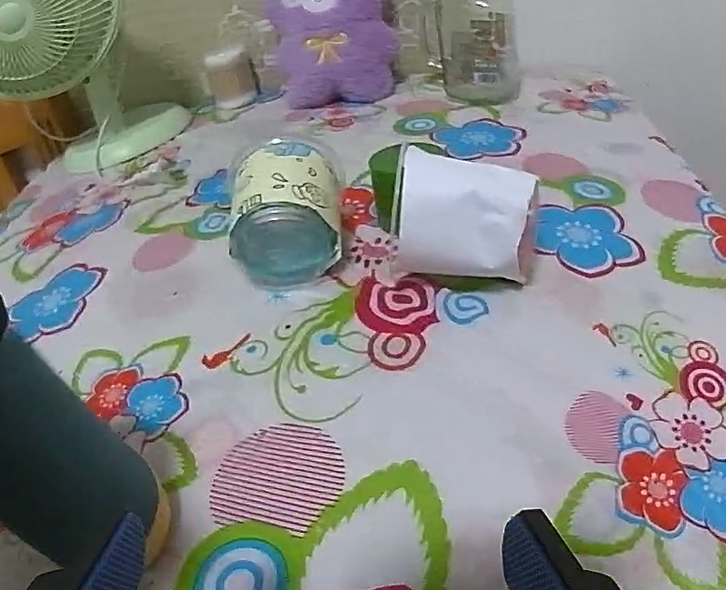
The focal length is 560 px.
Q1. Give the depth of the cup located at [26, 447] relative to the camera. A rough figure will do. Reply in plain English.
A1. Looks like 144 mm.

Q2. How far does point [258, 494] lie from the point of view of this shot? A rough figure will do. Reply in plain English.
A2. Roughly 220 mm from the viewpoint.

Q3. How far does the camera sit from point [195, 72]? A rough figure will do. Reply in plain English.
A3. 694 mm or so.

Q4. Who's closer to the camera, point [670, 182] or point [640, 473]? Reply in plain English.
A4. Point [640, 473] is closer to the camera.

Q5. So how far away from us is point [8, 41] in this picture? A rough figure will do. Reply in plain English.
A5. Around 451 mm.

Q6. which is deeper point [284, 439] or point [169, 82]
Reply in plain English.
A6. Probably point [169, 82].

